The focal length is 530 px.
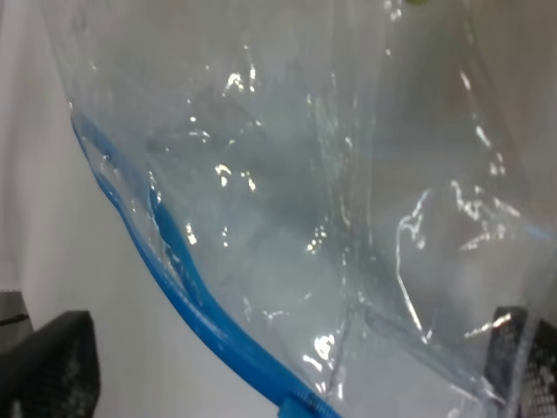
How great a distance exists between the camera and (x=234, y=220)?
207 millimetres

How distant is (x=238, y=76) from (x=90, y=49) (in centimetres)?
16.4

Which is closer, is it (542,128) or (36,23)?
(542,128)

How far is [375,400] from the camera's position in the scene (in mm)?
150

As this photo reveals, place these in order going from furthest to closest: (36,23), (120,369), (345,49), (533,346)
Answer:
1. (36,23)
2. (120,369)
3. (345,49)
4. (533,346)

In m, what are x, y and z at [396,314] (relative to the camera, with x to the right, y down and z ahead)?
(0.032, 0.029, 0.147)

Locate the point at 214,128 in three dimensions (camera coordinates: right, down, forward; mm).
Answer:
(-27, -34, 220)

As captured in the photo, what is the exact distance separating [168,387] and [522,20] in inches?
8.06

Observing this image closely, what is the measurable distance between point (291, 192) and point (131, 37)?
15.5 centimetres

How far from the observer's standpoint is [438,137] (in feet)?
0.45

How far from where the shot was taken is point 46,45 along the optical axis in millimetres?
396

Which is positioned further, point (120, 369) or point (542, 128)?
point (120, 369)

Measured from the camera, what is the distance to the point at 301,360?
17.5 centimetres

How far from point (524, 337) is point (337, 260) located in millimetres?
65

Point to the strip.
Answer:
[187,292]

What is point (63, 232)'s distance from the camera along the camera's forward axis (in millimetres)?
360

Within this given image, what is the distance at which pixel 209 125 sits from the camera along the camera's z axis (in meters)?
0.22

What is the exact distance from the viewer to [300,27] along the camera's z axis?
0.593ft
